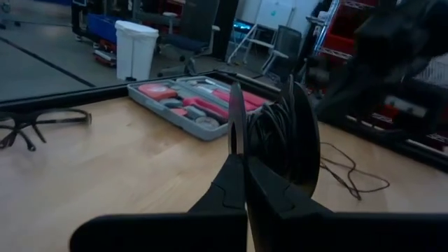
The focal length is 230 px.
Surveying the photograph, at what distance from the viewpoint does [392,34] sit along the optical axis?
263 millimetres

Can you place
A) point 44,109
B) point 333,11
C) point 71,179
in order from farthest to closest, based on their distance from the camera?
1. point 333,11
2. point 44,109
3. point 71,179

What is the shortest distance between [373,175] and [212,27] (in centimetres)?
298.5

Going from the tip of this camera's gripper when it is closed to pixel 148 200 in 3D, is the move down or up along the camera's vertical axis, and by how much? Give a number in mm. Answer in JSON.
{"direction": "down", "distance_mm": 55}

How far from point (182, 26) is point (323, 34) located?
2125 mm

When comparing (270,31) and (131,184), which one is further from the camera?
(270,31)

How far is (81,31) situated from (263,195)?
4.137m

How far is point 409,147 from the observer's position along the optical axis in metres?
0.539

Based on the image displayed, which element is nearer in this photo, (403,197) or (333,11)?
(403,197)

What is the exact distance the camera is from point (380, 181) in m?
0.398

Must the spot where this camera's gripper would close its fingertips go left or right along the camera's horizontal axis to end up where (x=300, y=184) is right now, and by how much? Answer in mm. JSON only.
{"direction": "right", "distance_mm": 30}

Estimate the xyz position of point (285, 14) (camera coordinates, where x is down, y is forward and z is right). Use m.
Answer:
(-2.001, 3.994, 1.061)

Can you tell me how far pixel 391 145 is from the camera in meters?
0.549

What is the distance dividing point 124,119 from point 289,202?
1.124 feet

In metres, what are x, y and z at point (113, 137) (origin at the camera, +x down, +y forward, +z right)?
(0.014, 0.305, -0.152)

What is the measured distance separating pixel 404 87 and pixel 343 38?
1626 millimetres

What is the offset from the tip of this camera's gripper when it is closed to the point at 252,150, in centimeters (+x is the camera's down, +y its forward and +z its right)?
(-0.6, 1.5, 0.5)

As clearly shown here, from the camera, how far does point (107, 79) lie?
2495 millimetres

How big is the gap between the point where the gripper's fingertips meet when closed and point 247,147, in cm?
1.0

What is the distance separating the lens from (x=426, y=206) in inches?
14.32

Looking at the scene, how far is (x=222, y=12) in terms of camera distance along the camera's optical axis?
3.546 metres

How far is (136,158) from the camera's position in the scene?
0.281m

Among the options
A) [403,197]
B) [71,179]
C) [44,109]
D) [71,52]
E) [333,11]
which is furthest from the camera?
[71,52]

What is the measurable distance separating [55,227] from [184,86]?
36.3 cm

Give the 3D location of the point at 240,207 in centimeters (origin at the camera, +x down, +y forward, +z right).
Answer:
(2.1, 6.1, 0.4)

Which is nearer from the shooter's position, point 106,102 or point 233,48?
point 106,102

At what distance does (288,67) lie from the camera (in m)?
3.098
